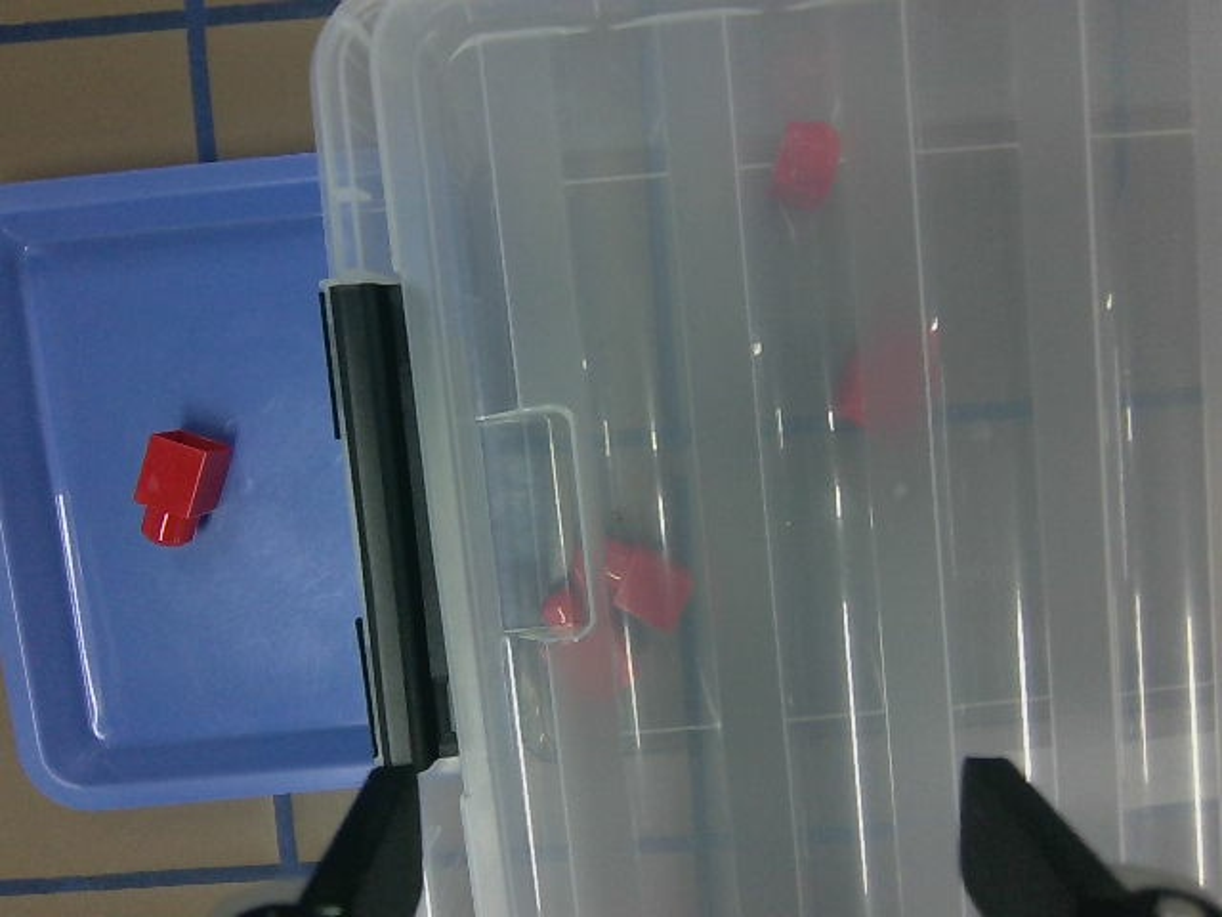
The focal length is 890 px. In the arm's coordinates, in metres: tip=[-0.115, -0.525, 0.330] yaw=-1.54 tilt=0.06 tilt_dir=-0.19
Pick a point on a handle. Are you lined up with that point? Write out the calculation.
Handle: pixel (392, 535)
Spot straight below the gripper: (636, 533)
Error right in the image ≈ -0.090 m
Error up in the image ≈ 0.025 m
Image right, in the arm's axes = (cos(yaw), sin(yaw)) = (cos(-1.54), sin(-1.54)) = (0.031, -1.000)
Image up, in the arm's axes = (-sin(yaw), cos(yaw)) = (1.000, 0.031)
Move = error right × image right + error up × image up = -0.090 × (0.031, -1.000) + 0.025 × (1.000, 0.031) = (0.022, 0.091) m
New position = tip + move = (-0.115, -0.525) + (0.022, 0.091) = (-0.093, -0.434) m
Length of the move = √(0.022² + 0.091²) = 0.094 m
Lined up (within 0.02 m)? 0.094 ≥ 0.02, so no
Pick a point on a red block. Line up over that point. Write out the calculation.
Red block: pixel (178, 486)
Spot straight below the gripper: (636, 533)
Error right in the image ≈ -0.233 m
Error up in the image ≈ 0.033 m
Image right, in the arm's axes = (cos(yaw), sin(yaw)) = (cos(-1.54), sin(-1.54)) = (0.031, -1.000)
Image up, in the arm's axes = (-sin(yaw), cos(yaw)) = (1.000, 0.031)
Move = error right × image right + error up × image up = -0.233 × (0.031, -1.000) + 0.033 × (1.000, 0.031) = (0.026, 0.234) m
New position = tip + move = (-0.115, -0.525) + (0.026, 0.234) = (-0.089, -0.291) m
Length of the move = √(0.026² + 0.234²) = 0.235 m
Lined up before moving (within 0.02 m)? 0.235 ≥ 0.02, so no
